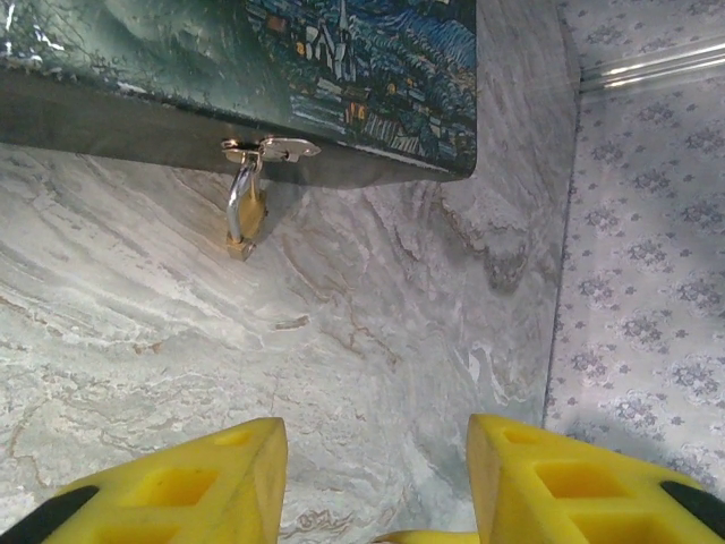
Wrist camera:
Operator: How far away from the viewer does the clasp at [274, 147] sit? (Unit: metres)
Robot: 0.144 m.
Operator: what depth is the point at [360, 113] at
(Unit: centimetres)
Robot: 16.1 cm.
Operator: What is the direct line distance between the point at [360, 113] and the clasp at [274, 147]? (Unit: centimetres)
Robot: 3.7 cm.
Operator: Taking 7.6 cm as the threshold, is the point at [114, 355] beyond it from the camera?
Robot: Yes.
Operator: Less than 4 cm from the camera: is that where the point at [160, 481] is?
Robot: No.
